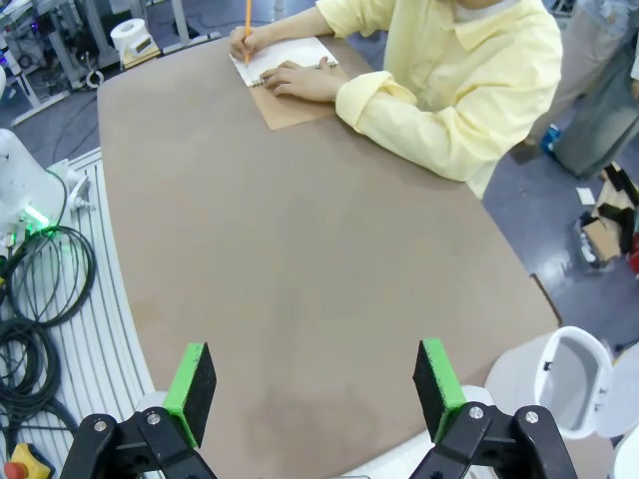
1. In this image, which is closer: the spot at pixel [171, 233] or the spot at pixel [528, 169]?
spot at pixel [171, 233]
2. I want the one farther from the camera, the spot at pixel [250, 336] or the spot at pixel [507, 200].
spot at pixel [507, 200]
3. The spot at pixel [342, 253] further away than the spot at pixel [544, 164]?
nope
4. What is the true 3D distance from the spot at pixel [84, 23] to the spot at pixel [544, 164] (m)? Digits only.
2.97
